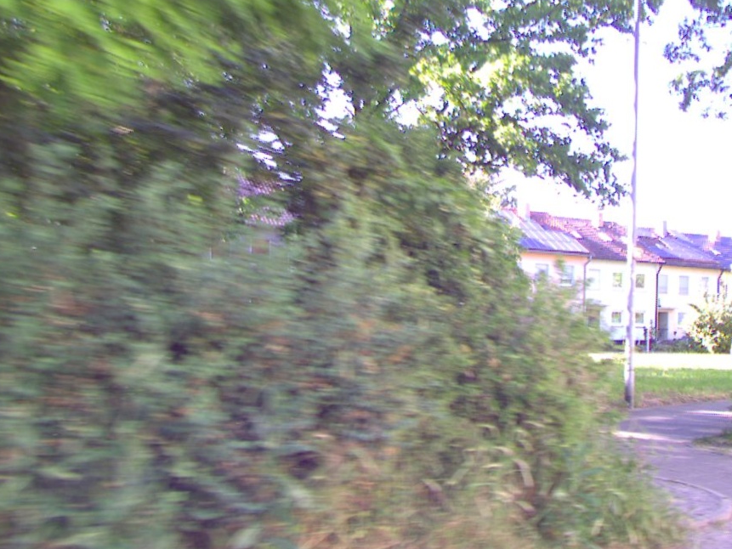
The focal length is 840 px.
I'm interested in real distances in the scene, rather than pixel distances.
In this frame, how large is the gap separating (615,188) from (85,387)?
2122 centimetres

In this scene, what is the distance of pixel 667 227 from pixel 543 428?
221 feet

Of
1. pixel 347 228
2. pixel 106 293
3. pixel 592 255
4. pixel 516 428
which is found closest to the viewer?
pixel 106 293

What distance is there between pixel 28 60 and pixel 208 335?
1210 millimetres

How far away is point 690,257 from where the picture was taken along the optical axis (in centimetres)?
6417

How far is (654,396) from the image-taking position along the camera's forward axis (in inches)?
565

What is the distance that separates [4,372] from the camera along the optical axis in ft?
10.5

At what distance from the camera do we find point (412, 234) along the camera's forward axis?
5.71 m

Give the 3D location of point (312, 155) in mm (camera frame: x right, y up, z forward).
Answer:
(-348, 747, 5595)

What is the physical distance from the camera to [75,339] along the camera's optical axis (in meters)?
3.21

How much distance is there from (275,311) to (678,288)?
6461 cm

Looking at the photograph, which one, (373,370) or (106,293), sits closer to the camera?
(106,293)

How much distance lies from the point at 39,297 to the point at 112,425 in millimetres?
572

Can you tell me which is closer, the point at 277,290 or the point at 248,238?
the point at 277,290

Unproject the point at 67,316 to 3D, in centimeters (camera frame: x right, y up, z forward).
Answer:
(-113, -16, 323)

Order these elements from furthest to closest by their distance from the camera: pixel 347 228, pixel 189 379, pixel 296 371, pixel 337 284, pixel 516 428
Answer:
pixel 516 428, pixel 347 228, pixel 337 284, pixel 296 371, pixel 189 379

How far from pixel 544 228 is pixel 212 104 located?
181 ft

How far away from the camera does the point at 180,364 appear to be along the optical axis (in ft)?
11.0

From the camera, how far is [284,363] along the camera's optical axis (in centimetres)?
378

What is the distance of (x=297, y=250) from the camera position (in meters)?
4.51

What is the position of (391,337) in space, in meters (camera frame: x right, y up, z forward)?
(0.13, -0.29, 4.02)

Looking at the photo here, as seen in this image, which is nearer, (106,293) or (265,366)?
(106,293)

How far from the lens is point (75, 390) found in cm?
320
